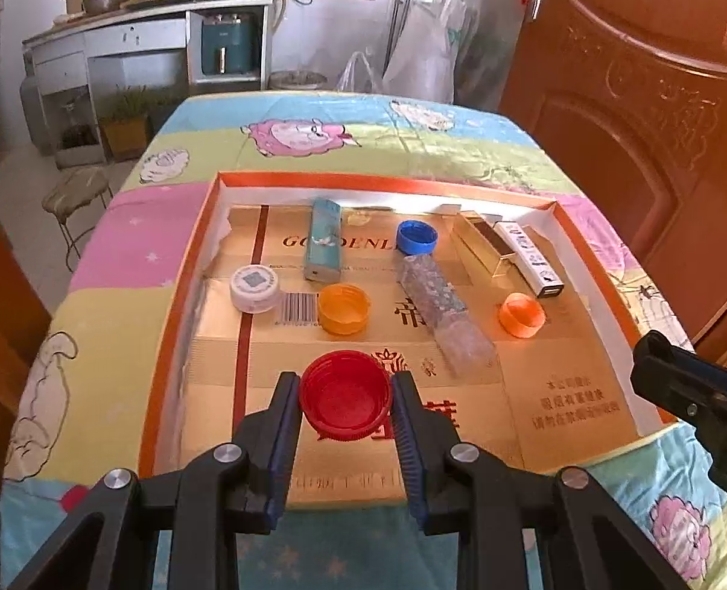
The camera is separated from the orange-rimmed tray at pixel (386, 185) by 28.3 centimetres.
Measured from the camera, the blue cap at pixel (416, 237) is 27.3 centimetres away.
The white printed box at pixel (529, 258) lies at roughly 26.7 centimetres from the camera.
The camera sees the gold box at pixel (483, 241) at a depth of 26.7 centimetres.
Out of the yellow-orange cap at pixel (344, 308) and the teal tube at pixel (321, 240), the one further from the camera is the teal tube.
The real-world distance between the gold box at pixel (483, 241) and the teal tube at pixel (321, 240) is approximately 12.0 centimetres.
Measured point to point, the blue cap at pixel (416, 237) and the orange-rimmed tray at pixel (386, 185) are 4.9 centimetres apart.
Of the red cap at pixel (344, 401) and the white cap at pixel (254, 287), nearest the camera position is the red cap.
